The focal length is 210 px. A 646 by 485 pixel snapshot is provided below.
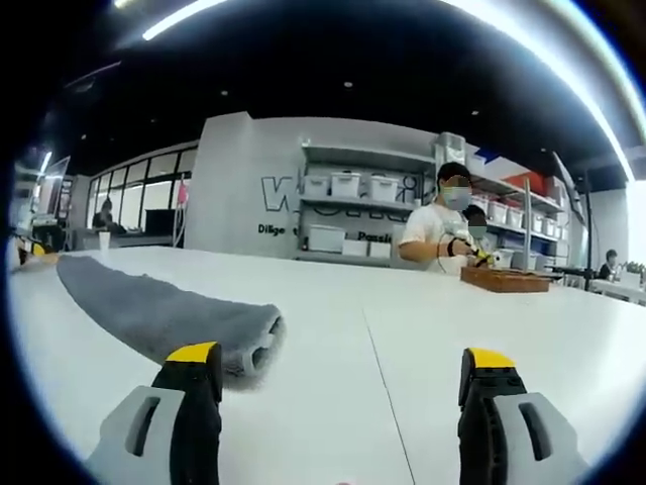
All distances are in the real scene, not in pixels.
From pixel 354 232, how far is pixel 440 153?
1432mm

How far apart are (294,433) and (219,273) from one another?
0.533 m

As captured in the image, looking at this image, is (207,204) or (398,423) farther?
(207,204)

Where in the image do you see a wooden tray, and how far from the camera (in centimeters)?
(506, 279), 52.4 centimeters

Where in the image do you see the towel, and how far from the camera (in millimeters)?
(162,308), 216 millimeters

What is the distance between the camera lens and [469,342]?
224 mm

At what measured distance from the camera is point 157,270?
0.447m

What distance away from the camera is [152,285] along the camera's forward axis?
28.8 centimetres

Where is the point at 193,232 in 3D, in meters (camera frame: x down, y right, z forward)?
(-0.271, -1.999, 2.557)

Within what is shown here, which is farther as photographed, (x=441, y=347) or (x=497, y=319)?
(x=497, y=319)

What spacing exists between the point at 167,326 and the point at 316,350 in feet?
0.573

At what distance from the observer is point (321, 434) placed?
95 millimetres

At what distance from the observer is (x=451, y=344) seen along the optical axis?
225mm

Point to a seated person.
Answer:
(434, 238)

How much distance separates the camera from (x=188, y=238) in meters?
2.551

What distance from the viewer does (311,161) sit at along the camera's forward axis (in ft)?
8.165

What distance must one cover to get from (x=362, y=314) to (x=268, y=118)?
3.204 m

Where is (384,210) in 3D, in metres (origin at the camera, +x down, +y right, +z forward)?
(-0.516, 0.624, 2.601)

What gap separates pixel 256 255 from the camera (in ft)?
8.929

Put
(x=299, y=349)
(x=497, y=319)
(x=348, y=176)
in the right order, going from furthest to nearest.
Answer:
(x=348, y=176) → (x=497, y=319) → (x=299, y=349)
